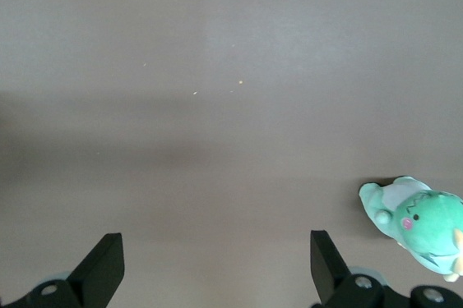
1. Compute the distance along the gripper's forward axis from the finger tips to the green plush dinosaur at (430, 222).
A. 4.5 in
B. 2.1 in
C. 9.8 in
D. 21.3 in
C
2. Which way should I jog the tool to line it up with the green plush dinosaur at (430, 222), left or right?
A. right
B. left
A
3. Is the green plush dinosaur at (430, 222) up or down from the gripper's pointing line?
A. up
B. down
B
